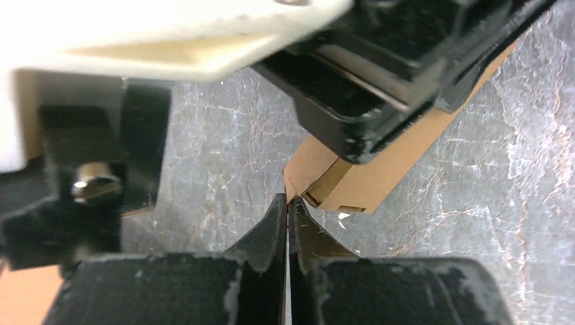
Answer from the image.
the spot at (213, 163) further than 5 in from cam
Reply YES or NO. YES
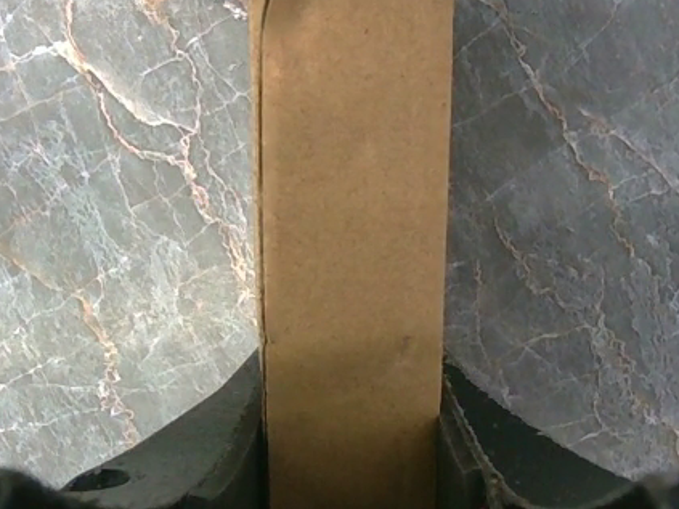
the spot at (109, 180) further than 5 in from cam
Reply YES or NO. YES
